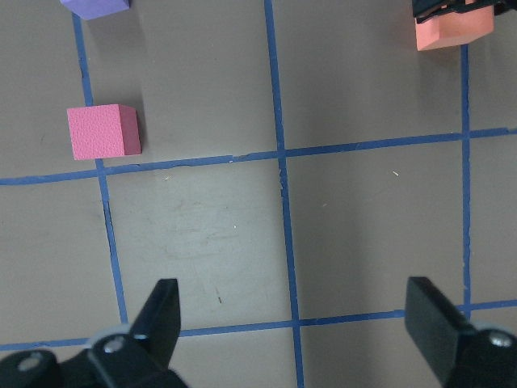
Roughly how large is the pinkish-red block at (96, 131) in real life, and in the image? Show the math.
Physical size ≈ 7.8 cm
Opposite edges: (70, 134), (137, 128)
Size in pixels = sqrt((137 - 70)^2 + (134 - 128)^2) = 67 px
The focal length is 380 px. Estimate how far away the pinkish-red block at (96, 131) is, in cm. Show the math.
Depth = focal length * physical size / size in pixels = 380 * 7.8 / 67 = 44.2 cm
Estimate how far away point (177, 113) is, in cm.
48.8
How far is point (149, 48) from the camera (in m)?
0.476
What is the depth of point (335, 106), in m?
0.485
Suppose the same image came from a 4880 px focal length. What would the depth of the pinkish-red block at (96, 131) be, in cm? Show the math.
Depth = focal length * physical size / size in pixels = 4880 * 7.8 / 67 = 568.1 cm
